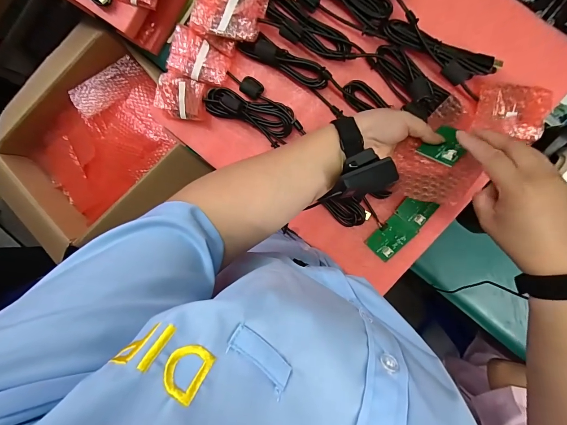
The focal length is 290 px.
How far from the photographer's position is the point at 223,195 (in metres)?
0.281

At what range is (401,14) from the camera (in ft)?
1.316

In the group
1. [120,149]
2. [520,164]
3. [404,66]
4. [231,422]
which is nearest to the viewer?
[231,422]

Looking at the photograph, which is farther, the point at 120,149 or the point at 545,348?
the point at 120,149

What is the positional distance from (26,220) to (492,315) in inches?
45.77

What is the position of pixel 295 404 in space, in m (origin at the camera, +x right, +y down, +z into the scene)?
(0.006, 0.095, 0.143)

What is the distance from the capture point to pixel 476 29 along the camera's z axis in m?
0.400

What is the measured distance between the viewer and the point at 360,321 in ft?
0.670

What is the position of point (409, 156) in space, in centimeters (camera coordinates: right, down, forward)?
(15.5, -6.9, 35.8)

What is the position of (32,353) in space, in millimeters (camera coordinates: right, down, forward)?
(-120, 67, 138)

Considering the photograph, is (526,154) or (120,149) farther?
(120,149)

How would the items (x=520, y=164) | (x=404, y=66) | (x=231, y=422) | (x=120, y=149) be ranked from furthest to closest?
1. (x=120, y=149)
2. (x=404, y=66)
3. (x=520, y=164)
4. (x=231, y=422)

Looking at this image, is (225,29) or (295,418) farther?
(225,29)

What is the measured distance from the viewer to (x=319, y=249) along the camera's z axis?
1.543ft

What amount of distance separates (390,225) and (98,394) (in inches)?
16.02

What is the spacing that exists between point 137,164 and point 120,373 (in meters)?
0.715

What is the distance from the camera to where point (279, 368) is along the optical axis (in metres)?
0.147

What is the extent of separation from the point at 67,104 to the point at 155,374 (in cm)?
85.3

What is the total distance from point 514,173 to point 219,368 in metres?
0.301

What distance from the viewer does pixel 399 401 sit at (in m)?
0.169

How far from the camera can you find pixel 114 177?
2.490 ft

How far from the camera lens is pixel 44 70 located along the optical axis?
77.5 centimetres

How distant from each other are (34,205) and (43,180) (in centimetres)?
9.7
